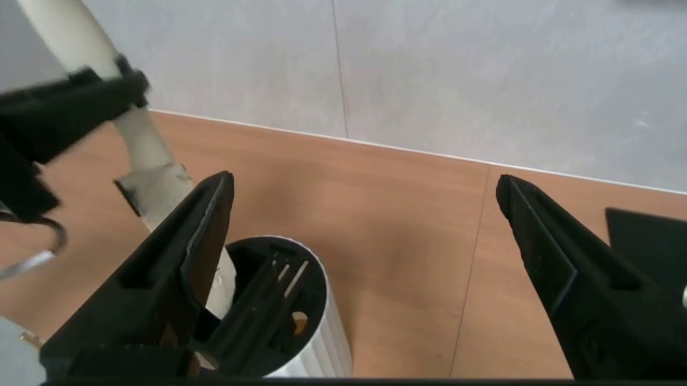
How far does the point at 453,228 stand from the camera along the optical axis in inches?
23.41

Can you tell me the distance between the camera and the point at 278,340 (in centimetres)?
28.2

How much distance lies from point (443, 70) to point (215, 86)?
0.556 meters

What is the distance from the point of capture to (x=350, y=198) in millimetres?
678

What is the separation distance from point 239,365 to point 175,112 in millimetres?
911

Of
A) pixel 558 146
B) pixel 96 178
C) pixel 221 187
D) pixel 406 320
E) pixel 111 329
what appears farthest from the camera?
pixel 96 178

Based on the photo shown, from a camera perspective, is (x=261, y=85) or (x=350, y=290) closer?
(x=350, y=290)

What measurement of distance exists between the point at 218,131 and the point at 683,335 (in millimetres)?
962

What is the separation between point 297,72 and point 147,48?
1.391ft

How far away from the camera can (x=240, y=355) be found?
276 mm

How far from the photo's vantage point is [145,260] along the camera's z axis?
0.080m

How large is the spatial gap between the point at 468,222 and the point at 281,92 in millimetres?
496

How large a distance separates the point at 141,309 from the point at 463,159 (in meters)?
0.724

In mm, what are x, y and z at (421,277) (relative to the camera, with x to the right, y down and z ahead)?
(123, 131, 535)

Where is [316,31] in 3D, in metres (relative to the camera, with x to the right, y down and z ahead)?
(-0.048, -0.308, 0.672)

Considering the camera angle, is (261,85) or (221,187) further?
(261,85)

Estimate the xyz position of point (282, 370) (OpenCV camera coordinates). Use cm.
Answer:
(-4.4, 13.6, 26.5)

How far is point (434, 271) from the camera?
53.9cm

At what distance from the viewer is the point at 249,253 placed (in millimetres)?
354

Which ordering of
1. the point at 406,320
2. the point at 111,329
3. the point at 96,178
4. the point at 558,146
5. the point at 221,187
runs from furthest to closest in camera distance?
the point at 96,178 > the point at 558,146 > the point at 406,320 > the point at 221,187 > the point at 111,329

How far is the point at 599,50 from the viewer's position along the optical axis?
52.0cm

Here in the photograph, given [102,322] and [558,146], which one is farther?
[558,146]

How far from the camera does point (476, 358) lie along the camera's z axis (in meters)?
0.440
